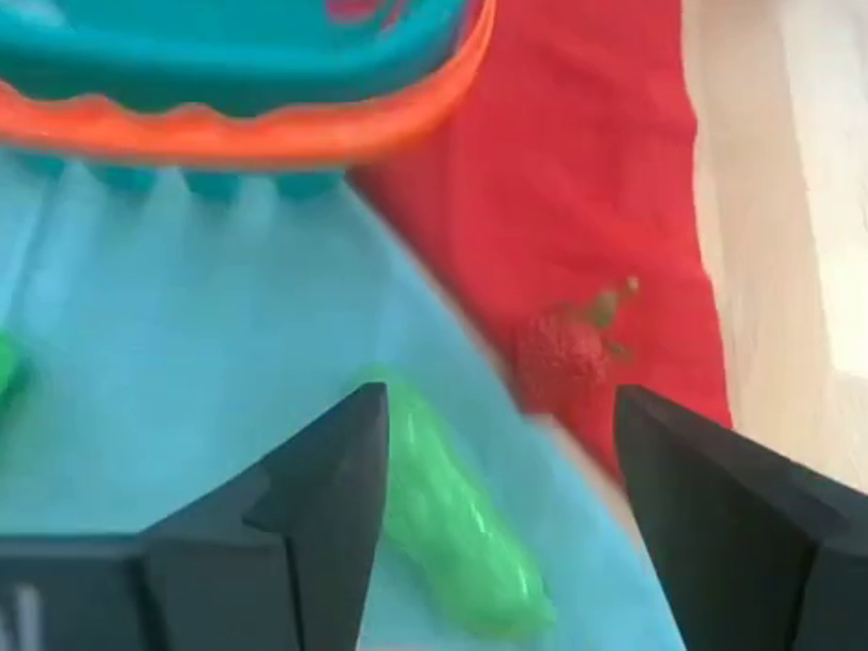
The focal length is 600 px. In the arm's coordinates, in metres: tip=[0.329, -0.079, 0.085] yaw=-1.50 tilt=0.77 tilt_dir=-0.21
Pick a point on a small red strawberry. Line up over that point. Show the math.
Small red strawberry: pixel (572, 355)
Spot straight below the gripper: (404, 465)
Gap right in the image ~ 0.052 m
Gap up in the image ~ 0.034 m
Image right, in the arm's axes = (cos(yaw), sin(yaw)) = (cos(-1.50), sin(-1.50)) = (0.071, -0.997)
Image up, in the arm's axes = (-sin(yaw), cos(yaw)) = (0.997, 0.071)
Move = gap right * image right + gap up * image up = 0.052 * (0.071, -0.997) + 0.034 * (0.997, 0.071) = (0.038, -0.049) m
Target = tip + move = (0.329, -0.079) + (0.038, -0.049) = (0.367, -0.128) m
Distance to move = sqrt(0.038**2 + (-0.049)**2) = 0.062 m
Lined up before moving (within 0.02 m)? 0.062 >= 0.02, so no
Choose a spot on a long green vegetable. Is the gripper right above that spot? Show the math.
Long green vegetable: pixel (453, 522)
Spot straight below the gripper: (404, 465)
Gap right in the image ~ 0.015 m
Gap up in the image ~ -0.015 m
Image right, in the arm's axes = (cos(yaw), sin(yaw)) = (cos(-1.50), sin(-1.50)) = (0.071, -0.997)
Image up, in the arm's axes = (-sin(yaw), cos(yaw)) = (0.997, 0.071)
Move = gap right * image right + gap up * image up = 0.015 * (0.071, -0.997) + (-0.015) * (0.997, 0.071) = (-0.014, -0.016) m
Target = tip + move = (0.329, -0.079) + (-0.014, -0.016) = (0.315, -0.095) m
Distance to move = sqrt((-0.014)**2 + (-0.016)**2) = 0.021 m
Lined up (within 0.02 m)? 0.021 >= 0.02, so no
